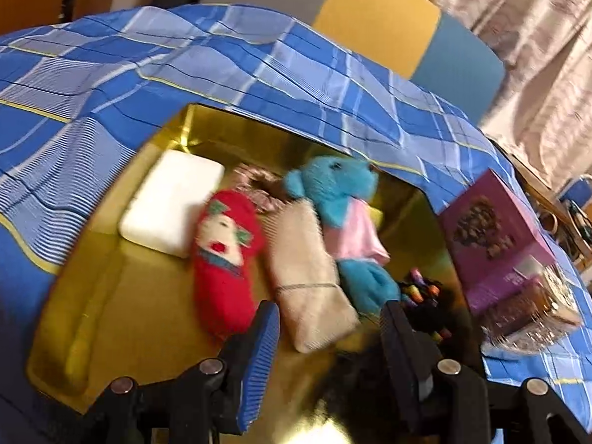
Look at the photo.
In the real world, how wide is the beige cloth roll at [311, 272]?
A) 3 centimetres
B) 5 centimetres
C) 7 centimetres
B
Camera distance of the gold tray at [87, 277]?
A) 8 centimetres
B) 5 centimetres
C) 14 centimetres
C
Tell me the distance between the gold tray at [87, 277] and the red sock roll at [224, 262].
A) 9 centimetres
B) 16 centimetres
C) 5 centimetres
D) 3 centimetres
A
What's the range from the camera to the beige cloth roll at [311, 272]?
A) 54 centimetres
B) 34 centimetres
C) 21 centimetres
C
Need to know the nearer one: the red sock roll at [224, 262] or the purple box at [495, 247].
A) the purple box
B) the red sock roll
B
